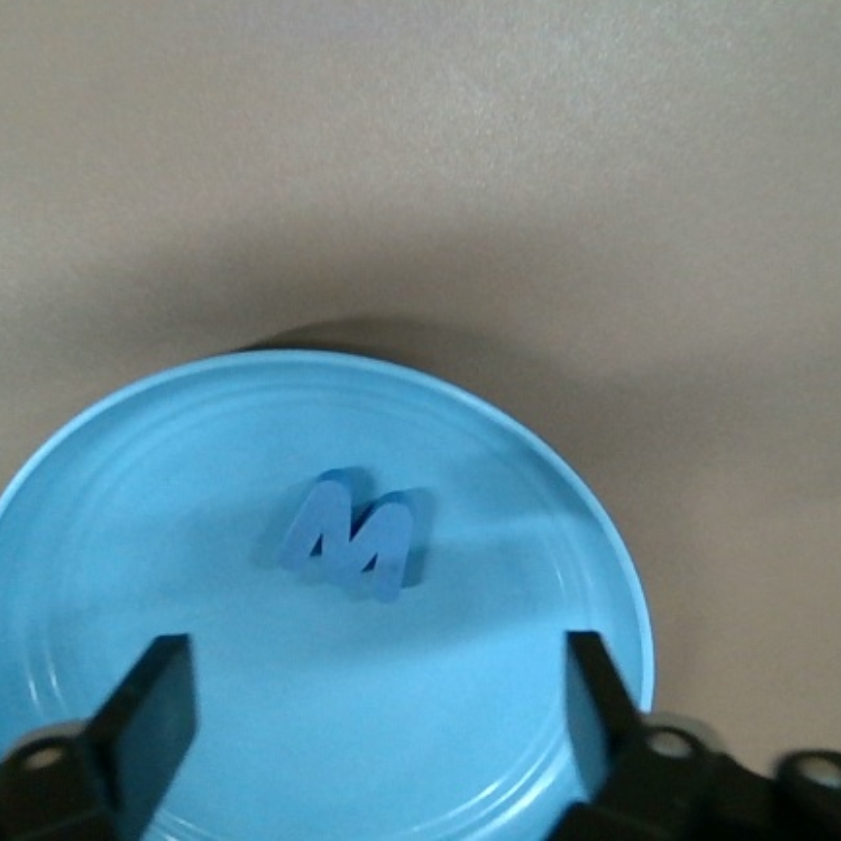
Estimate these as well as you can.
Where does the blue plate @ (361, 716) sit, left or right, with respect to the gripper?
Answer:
left
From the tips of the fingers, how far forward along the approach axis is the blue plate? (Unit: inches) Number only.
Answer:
2.8
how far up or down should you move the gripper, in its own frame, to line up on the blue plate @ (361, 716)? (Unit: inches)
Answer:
2.3 down
